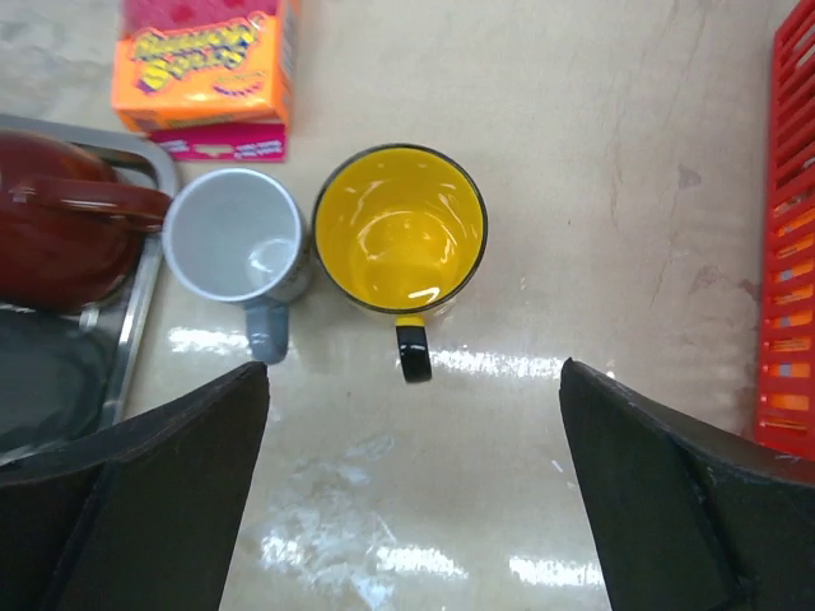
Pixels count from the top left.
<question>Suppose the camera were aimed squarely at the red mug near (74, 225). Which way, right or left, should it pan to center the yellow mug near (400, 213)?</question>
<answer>Right.</answer>
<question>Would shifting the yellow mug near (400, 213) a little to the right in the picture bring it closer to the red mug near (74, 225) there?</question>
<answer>No.</answer>
